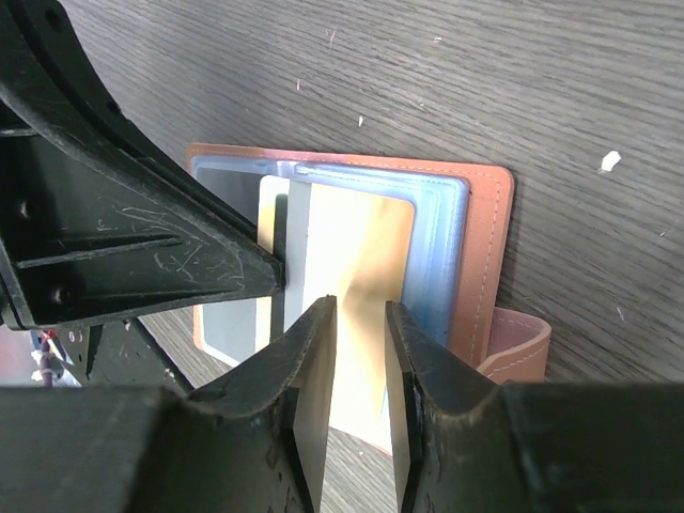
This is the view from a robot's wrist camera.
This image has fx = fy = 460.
<question>What depth does the camera see the pale cream card at (364, 241) at? (in m) Leave out the unit.</question>
<answer>0.153</answer>
<question>how far away is the surface at (166, 357) from the camera in this shot
(in m) Leave out the unit.</question>
<answer>0.284</answer>
<question>Which is nearer to the camera, would you say: the surface at (219, 216) or the surface at (252, 76)?</question>
<answer>surface at (219, 216)</answer>
<question>Please report how much more distance separates the camera from the surface at (371, 397) than from the surface at (624, 309). (in m) Leave out the unit.</question>
<answer>0.049</answer>
<question>The surface at (291, 320) further away than the surface at (206, 364)? Reply YES or NO.</question>
<answer>NO.</answer>
